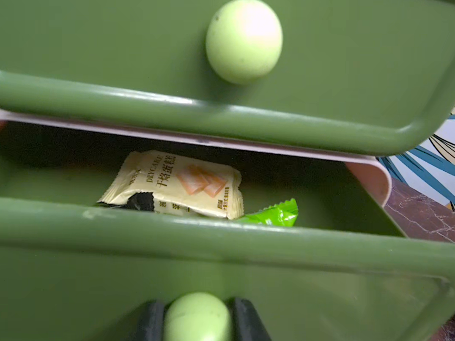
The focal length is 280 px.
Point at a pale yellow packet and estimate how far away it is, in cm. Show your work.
Location: (190, 184)
Opposite edges: (117, 175), (241, 195)
Size in pixels = sqrt((241 - 117)^2 + (195 - 175)^2) = 126 px
True size ≈ 6.8 cm
Depth = focal length * true size / size in pixels = 280 * 6.8 / 126 = 15.1 cm
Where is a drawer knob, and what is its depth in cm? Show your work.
Location: (244, 34)
Opposite edges: (205, 40), (282, 40)
Size in pixels = 282 - 205 = 77 px
True size ≈ 2.3 cm
Depth = focal length * true size / size in pixels = 280 * 2.3 / 77 = 8.4 cm
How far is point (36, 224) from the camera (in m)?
0.075
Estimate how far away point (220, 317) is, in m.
0.083
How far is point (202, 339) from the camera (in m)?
0.079
